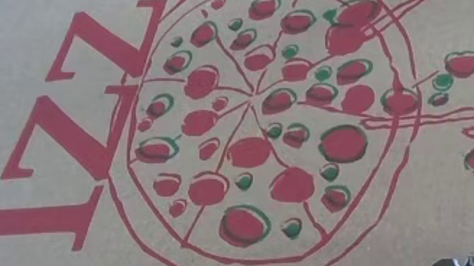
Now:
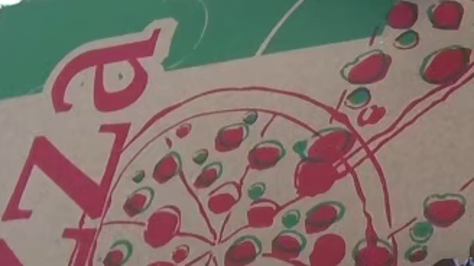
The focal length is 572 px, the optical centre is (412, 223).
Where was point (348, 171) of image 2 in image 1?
[376, 34]
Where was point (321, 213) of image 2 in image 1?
[351, 68]
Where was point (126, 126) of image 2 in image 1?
[163, 1]
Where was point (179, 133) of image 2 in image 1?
[214, 5]
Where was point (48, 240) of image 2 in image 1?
[92, 96]
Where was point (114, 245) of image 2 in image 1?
[156, 97]
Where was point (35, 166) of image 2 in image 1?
[76, 37]
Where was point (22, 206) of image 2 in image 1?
[64, 69]
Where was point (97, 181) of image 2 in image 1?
[137, 46]
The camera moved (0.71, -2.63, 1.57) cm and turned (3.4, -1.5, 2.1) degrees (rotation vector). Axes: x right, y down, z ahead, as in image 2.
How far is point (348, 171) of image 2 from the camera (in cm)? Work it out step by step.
In image 1: (376, 34)
Lens distortion: small
Corrected for the turn = (376, 34) rotated by (-3.4, 1.5, -2.1) degrees = (385, 72)
Parallax in y = 72 - 171 = -99 px
Pixels from centre = 72 - 223 = -151 px
Depth = (focal length * move down - pixels from centre * move ahead) / parallax = (572 * (-2.63) - (-151) * 1.57) / (-99) = (-1504.36 - (-237.07)) / (-99) = -1267.29 / (-99) = 12.8 cm
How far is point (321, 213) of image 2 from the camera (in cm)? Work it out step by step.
In image 1: (351, 68)
Lens distortion: small
Corrected for the turn = (351, 68) rotated by (-3.4, 1.5, -2.1) degrees = (362, 106)
Parallax in y = 106 - 213 = -107 px
Pixels from centre = 106 - 223 = -117 px
Depth = (focal length * move down - pixels from centre * move ahead) / parallax = (572 * (-2.63) - (-117) * 1.57) / (-107) = (-1504.36 - (-183.69)) / (-107) = -1320.67 / (-107) = 12.3 cm
